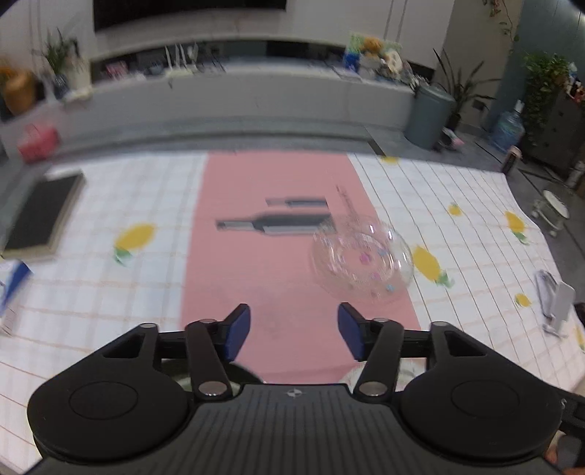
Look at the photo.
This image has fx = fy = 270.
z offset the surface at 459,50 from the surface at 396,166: 0.81 m
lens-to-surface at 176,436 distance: 0.04 m
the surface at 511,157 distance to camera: 1.40 m
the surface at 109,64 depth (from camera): 1.19 m
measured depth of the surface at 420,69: 1.52 m
